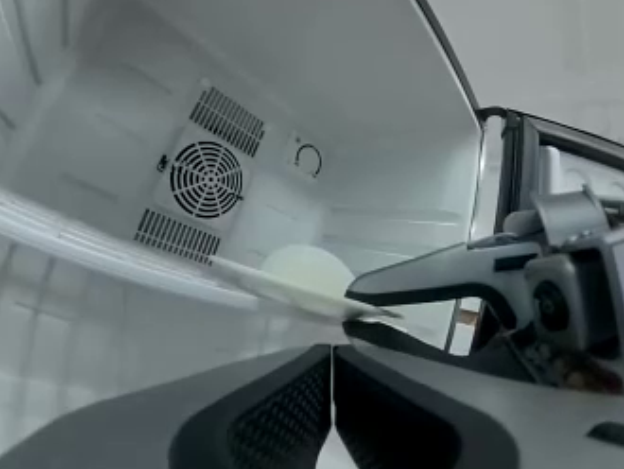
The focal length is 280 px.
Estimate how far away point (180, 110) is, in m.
0.264
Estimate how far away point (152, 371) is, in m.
0.246
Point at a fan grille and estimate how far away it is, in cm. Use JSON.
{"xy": [207, 174], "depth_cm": 28.6}
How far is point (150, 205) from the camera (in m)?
0.248
